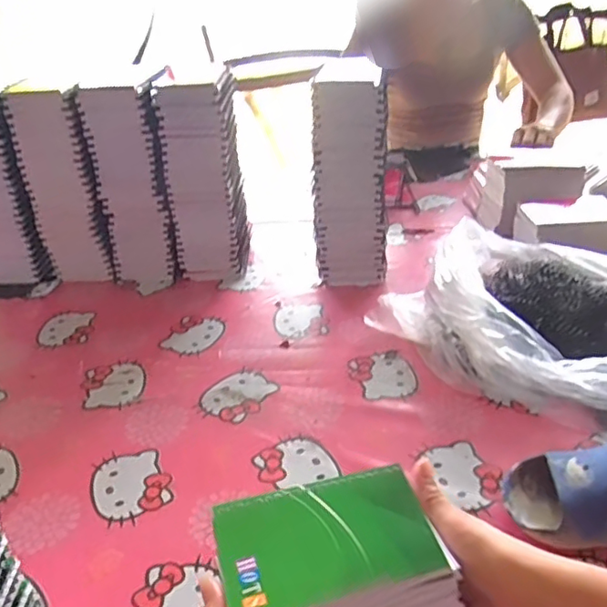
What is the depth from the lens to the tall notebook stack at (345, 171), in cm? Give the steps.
Edges: (349, 57), (349, 286)
True span parallel to the image plane ≈ 32.4 cm
Apparent span = 286 - 57 = 229 px
Focal length ≈ 570 px
Distance from the camera = focal length * true span / apparent span = 570 * 32.4 / 229 = 80.6 cm
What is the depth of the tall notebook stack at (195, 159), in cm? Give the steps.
Edges: (188, 69), (214, 280)
True span parallel to the image plane ≈ 31.5 cm
Apparent span = sqrt((214 - 188)^2 + (280 - 69)^2) = 213 px
Distance from the camera = focal length * true span / apparent span = 570 * 31.5 / 213 = 84.3 cm
